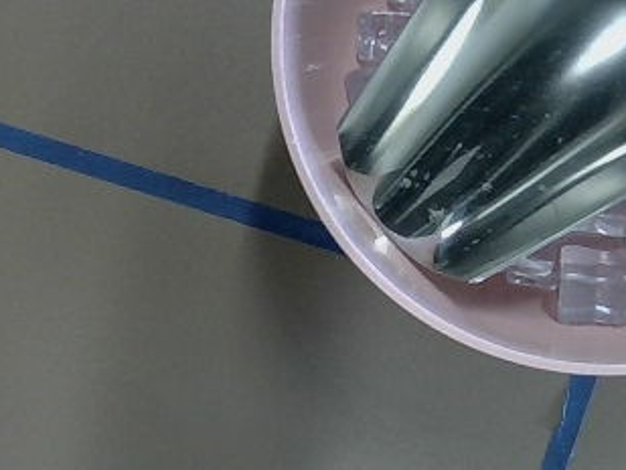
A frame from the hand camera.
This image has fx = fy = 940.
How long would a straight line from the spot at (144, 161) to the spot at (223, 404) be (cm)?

10.5 centimeters.

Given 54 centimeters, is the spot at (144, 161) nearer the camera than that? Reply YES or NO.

YES.

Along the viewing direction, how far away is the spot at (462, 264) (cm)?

31.0 centimeters.

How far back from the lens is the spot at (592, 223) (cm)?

32.9 centimeters.

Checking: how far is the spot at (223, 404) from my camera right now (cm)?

38.3 centimeters.

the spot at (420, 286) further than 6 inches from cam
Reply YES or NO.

YES.

